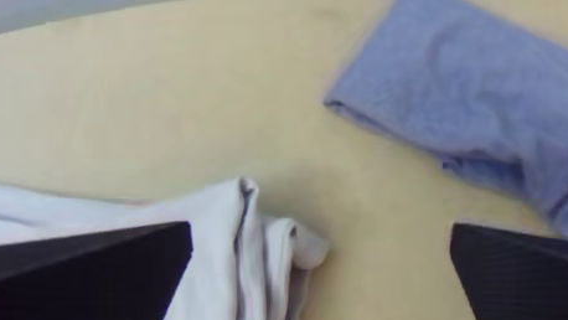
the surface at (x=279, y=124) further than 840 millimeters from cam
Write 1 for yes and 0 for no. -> 0
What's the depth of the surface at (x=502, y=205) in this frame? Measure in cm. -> Roughly 28.6 centimeters.
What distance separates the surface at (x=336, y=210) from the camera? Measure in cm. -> Roughly 30.6 centimeters.
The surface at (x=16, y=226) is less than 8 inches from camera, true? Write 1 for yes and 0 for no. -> 0
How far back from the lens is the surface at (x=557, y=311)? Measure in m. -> Roughly 0.060 meters.
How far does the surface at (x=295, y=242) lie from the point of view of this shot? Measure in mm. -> Roughly 265 millimeters.
